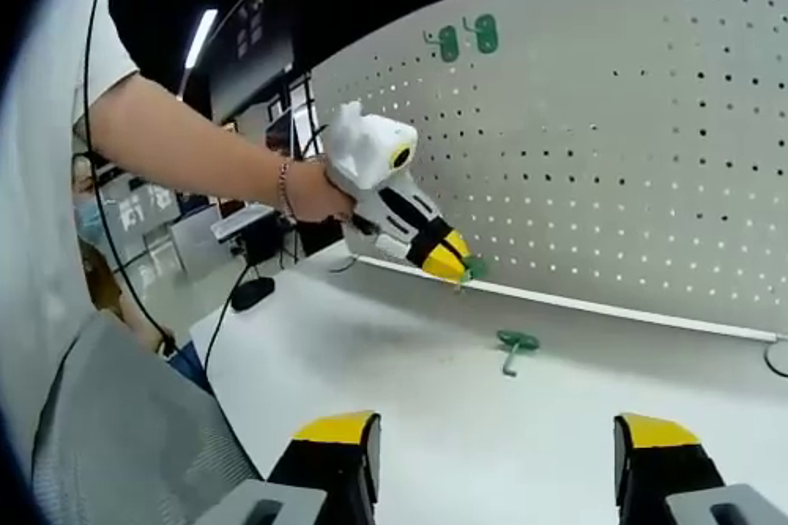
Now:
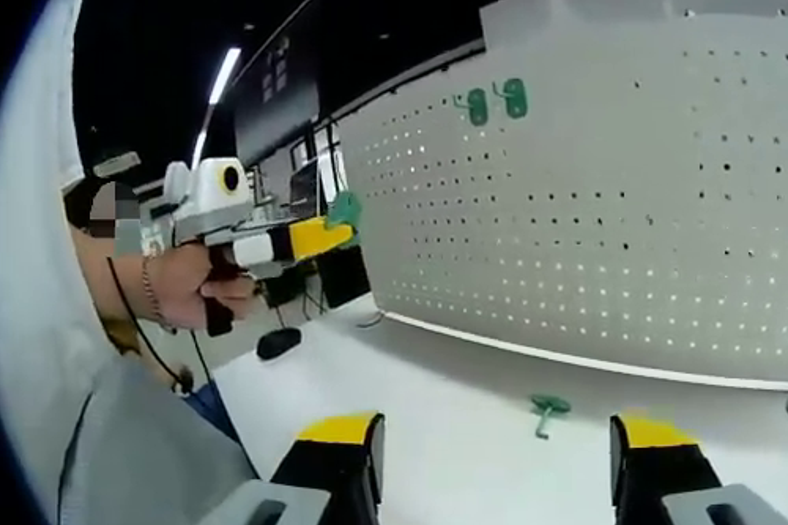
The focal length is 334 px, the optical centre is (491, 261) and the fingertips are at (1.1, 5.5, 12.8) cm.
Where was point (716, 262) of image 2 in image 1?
[691, 201]
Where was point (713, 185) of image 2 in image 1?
[688, 122]
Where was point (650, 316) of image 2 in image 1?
[621, 252]
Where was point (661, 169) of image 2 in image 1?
[634, 104]
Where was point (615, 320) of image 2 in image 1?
[585, 256]
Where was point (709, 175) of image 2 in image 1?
[685, 112]
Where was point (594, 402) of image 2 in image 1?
[565, 339]
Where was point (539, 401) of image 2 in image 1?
[506, 337]
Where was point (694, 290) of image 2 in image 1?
[668, 229]
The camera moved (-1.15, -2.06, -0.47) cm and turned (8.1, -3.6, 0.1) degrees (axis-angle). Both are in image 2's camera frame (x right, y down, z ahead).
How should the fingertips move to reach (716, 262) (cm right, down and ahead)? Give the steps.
In image 1: (691, 201)
Lens distortion: too large to triangulate
Depth by eye ~ 26.5 cm
Right of the camera ~ 21.3 cm
Down from the camera ~ 0.1 cm
Offset = (right, down, depth) - fingertips = (21.3, 0.1, 26.5) - (1.1, 5.5, 12.8) = (20.2, -5.4, 13.7) cm
Between the fingers? no
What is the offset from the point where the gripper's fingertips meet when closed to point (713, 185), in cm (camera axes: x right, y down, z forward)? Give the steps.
In image 1: (688, 122)
Lens distortion: too large to triangulate
Depth by eye ~ 24.6 cm
Right of the camera ~ 19.9 cm
Down from the camera ~ -6.8 cm
Offset = (right, down, depth) - fingertips = (19.9, -6.8, 24.6) - (1.1, 5.5, 12.8) = (18.8, -12.3, 11.8) cm
Between the fingers? no
